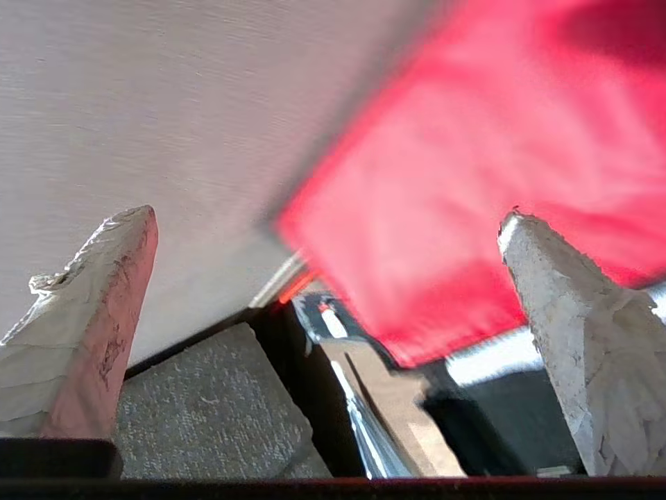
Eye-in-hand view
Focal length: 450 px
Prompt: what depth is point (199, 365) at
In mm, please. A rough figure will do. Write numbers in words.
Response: seven hundred nineteen millimetres

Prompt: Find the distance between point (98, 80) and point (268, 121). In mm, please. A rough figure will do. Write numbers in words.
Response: one hundred fourteen millimetres

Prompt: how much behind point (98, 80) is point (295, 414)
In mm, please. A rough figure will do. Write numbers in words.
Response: five hundred ninety-five millimetres

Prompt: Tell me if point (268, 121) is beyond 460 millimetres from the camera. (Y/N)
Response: N

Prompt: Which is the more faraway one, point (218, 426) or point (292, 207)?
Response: point (218, 426)

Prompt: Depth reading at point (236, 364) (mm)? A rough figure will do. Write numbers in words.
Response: seven hundred forty-eight millimetres

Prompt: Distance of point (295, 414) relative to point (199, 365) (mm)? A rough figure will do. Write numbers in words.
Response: one hundred eighty-three millimetres

